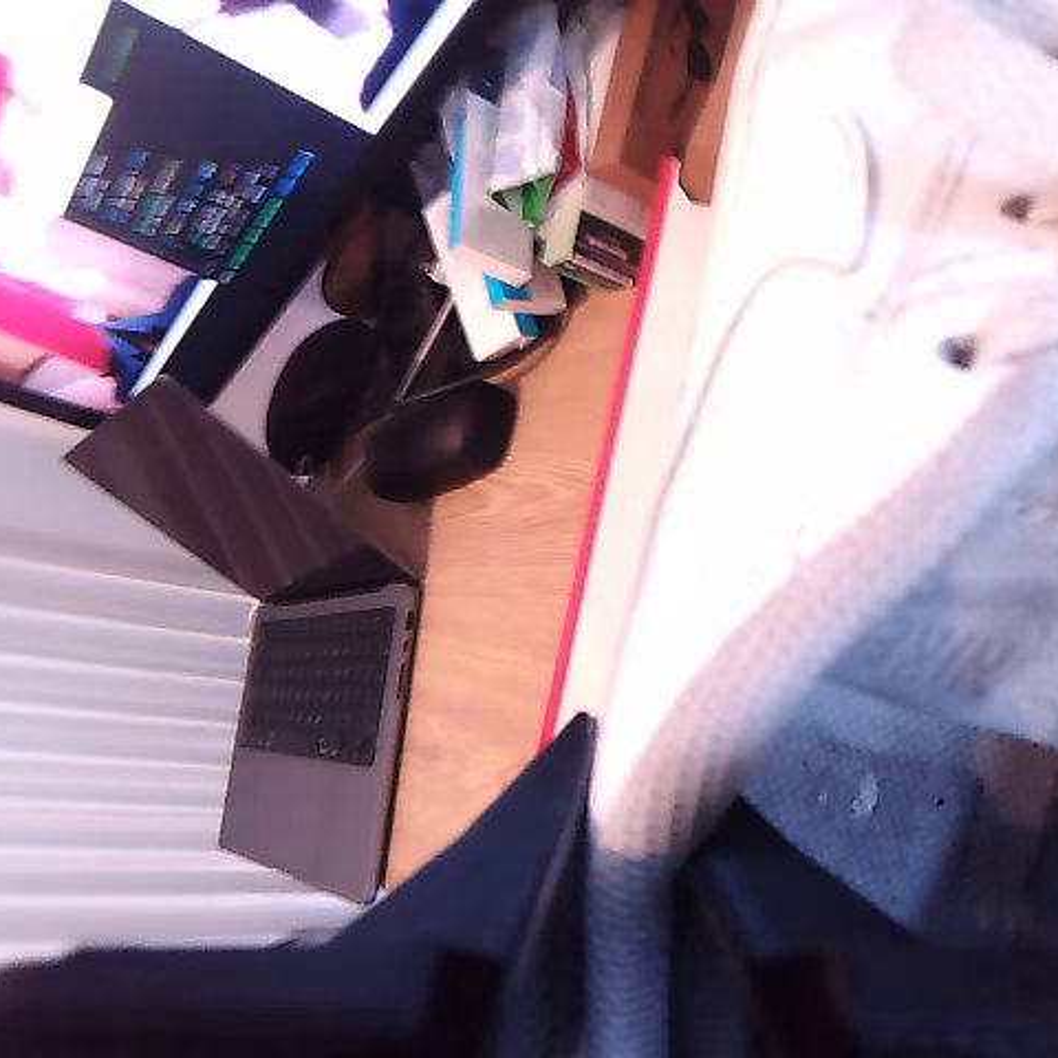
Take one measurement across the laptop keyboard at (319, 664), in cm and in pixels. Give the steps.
Actual span ≈ 11.4 cm
Edge pixels: (306, 754), (327, 615)
Span in the image = √((327 - 306)² + (754 - 615)²) = 141 px
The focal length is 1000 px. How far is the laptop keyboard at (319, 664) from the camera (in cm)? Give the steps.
Distance from the camera = focal length × actual span / span in the image = 1000 × 11.4 / 141 = 80.9 cm
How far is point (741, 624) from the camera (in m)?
0.09
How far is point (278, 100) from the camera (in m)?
0.58
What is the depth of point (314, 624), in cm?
85.7
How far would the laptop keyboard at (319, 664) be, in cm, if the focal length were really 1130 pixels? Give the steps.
Distance from the camera = focal length × actual span / span in the image = 1130 × 11.4 / 141 = 91.4 cm
